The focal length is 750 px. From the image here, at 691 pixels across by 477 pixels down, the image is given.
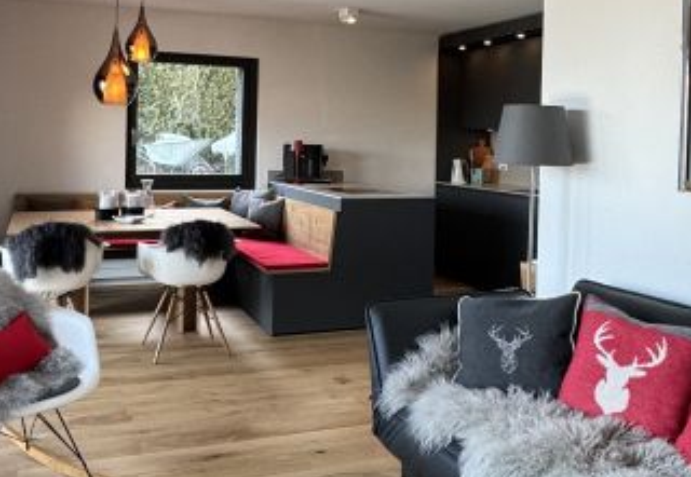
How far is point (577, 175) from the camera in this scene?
336 cm

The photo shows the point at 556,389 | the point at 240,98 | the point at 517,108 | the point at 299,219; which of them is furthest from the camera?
the point at 240,98

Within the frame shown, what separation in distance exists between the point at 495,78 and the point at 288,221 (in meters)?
2.59

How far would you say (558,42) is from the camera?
340 cm

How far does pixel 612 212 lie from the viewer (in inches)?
125

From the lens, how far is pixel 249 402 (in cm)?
393

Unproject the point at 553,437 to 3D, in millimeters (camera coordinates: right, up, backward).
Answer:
(611, -573, -2294)

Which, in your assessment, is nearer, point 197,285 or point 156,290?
point 197,285

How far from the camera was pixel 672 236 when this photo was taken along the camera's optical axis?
9.46ft

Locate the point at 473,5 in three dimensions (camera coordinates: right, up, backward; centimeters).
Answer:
(107, 194, -605)

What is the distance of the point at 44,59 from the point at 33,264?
2992 millimetres

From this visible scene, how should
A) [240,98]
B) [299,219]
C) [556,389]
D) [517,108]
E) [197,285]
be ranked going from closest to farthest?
1. [556,389]
2. [517,108]
3. [197,285]
4. [299,219]
5. [240,98]

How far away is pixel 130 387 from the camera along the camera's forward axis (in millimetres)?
4087

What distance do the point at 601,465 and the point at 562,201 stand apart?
1.54 meters

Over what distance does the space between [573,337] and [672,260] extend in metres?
0.51

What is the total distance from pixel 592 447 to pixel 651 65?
1.51m

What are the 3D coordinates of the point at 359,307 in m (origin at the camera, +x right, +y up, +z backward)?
(0.10, -0.47, -5.38)

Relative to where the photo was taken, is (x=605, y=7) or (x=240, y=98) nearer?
(x=605, y=7)

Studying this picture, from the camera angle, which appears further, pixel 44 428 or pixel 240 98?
pixel 240 98

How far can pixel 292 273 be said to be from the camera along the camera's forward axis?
201 inches

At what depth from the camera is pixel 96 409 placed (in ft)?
12.4

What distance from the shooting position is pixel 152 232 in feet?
15.9

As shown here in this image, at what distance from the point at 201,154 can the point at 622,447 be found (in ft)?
17.8
